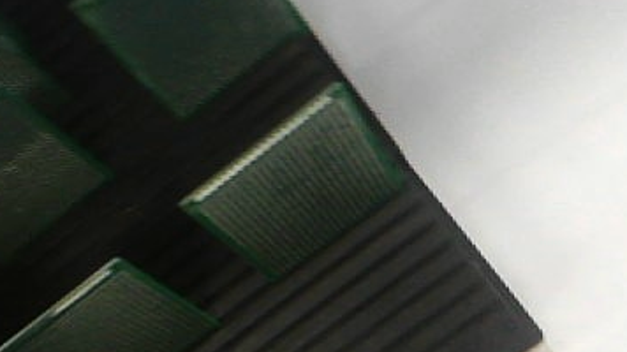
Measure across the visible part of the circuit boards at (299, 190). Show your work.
Real size ≈ 6.0 cm
Edges: (229, 244), (372, 135)
Apparent size = sqrt((372 - 229)^2 + (244 - 135)^2) = 180 px
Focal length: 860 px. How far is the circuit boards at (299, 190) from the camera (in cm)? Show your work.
Distance from the camera = focal length * real size / apparent size = 860 * 6.0 / 180 = 28.7 cm
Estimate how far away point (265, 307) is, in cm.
32.8
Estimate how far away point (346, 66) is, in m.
0.365
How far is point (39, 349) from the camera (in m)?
0.283
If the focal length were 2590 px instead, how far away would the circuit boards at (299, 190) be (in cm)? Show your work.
Distance from the camera = focal length * real size / apparent size = 2590 * 6.0 / 180 = 86.3 cm
